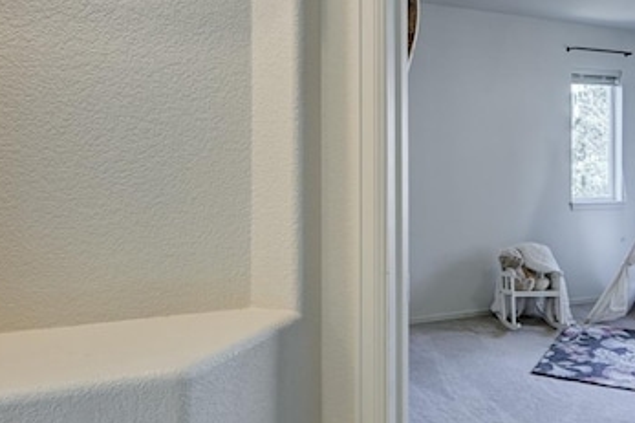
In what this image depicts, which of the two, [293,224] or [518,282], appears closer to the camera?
[293,224]

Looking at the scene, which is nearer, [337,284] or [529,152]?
[337,284]

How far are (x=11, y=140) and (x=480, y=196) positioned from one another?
13.9 feet

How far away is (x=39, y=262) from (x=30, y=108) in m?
0.28

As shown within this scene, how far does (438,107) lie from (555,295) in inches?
71.0

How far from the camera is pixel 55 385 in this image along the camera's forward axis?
0.91 m

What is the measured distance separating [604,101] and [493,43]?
1.45 m

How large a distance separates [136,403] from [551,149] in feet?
15.9

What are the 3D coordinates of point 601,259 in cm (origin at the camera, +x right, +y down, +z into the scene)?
(278, 47, 529)

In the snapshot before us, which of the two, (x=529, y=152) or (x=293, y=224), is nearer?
(x=293, y=224)

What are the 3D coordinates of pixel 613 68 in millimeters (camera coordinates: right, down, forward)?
(2938, -1402, 5137)

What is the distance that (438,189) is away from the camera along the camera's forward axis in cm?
471

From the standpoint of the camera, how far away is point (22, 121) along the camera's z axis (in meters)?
1.09

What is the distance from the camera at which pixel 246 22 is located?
1159 mm

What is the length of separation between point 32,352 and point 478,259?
4.25m

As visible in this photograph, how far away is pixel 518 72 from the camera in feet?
15.9

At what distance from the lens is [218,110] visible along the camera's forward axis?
3.85 ft

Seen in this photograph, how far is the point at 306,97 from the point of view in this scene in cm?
114

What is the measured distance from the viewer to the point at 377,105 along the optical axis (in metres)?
1.10

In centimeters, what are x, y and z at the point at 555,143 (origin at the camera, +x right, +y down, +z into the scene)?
(223, -63, 502)

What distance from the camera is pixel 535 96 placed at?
4.91 metres
